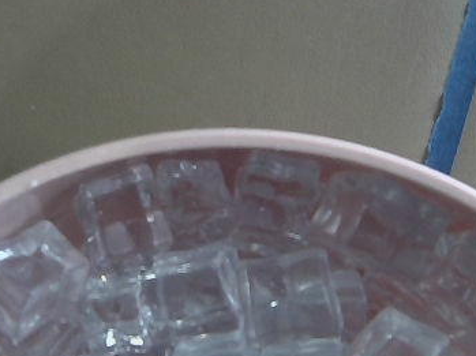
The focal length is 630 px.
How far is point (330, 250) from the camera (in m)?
0.167
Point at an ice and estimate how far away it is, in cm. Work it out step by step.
Pixel: (26, 278)
Endpoints: (5, 240), (49, 317)
Size in the image = √((49 - 5)² + (317 - 240)²) = 89 px
Real size ≈ 2.5 cm
Distance from the camera = focal length · real size / size in the image = 630 · 2.5 / 89 = 17.7 cm
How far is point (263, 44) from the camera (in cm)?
21.9
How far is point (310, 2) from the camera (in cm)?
21.6
